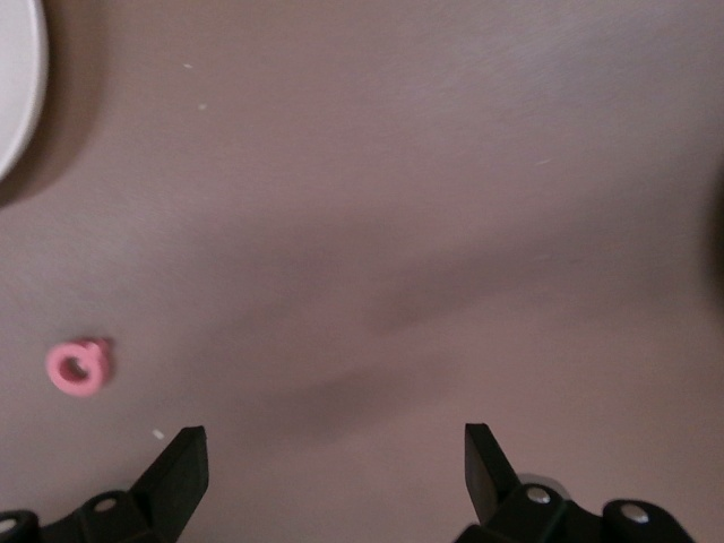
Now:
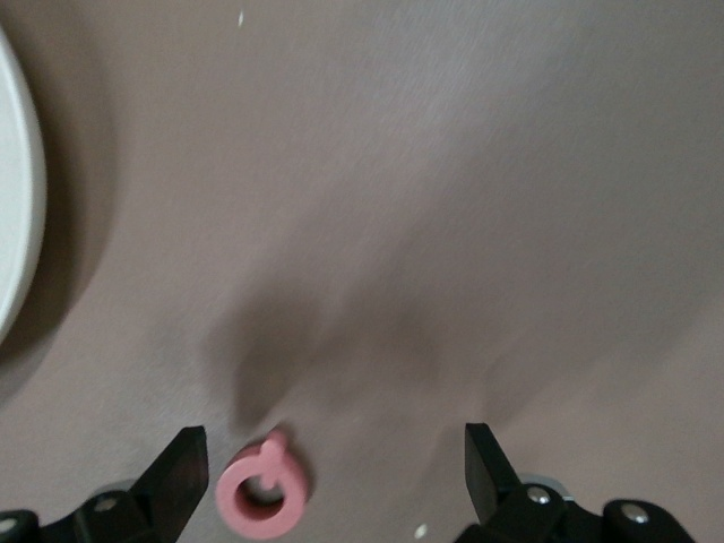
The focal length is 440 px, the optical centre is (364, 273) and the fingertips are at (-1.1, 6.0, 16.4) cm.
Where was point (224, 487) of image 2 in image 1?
[55, 355]
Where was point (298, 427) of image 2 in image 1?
[117, 344]
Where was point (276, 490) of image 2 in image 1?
[86, 370]
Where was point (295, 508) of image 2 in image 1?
[93, 386]
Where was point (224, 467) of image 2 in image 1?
[61, 342]
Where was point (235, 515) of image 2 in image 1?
[57, 374]
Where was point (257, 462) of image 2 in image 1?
[82, 351]
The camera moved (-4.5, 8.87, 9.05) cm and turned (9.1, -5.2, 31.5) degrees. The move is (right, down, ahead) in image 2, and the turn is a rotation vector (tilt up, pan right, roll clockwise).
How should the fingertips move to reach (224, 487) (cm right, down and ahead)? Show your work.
In image 1: (55, 355)
Lens distortion: small
Without the rotation = (55, 355) rotated by (-9.1, 5.2, -31.5) degrees = (197, 565)
Disparity in y = 565 - 487 = 78 px
Pixels from centre = 565 - 273 = 292 px
Depth = (focal length * move down - pixels from centre * move ahead) / disparity = (440 * 8.87 - 292 * 9.05) / 78 = (3902.8 - 2642.6) / 78 = 1260.2 / 78 = 16.2 cm
Right of the camera = (x - centre x) * depth / focal length = (224 - 364) * 16.2 / 440 = -5.2 cm
Down from the camera = (y - centre y) * depth / focal length = (487 - 273) * 16.2 / 440 = 7.9 cm
From the fingertips = (right, down, depth) - fingertips = (-5.2, 7.9, 16.2) - (-1.1, 6.0, 16.4) = (-4.1, 1.9, -0.2) cm
Between the fingers? no
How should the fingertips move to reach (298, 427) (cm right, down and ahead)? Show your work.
In image 1: (117, 344)
Lens distortion: small
Without the rotation = (117, 344) rotated by (-9.1, 5.2, -31.5) degrees = (245, 523)
Disparity in y = 523 - 427 = 96 px
Pixels from centre = 523 - 273 = 250 px
Depth = (focal length * move down - pixels from centre * move ahead) / disparity = (440 * 8.87 - 250 * 9.05) / 96 = (3902.8 - 2262.5) / 96 = 1640.3 / 96 = 17.1 cm
Right of the camera = (x - centre x) * depth / focal length = (298 - 364) * 17.1 / 440 = -2.6 cm
Down from the camera = (y - centre y) * depth / focal length = (427 - 273) * 17.1 / 440 = 6.0 cm
From the fingertips = (right, down, depth) - fingertips = (-2.6, 6.0, 17.1) - (-1.1, 6.0, 16.4) = (-1.5, 0.0, 0.7) cm
Between the fingers? maybe
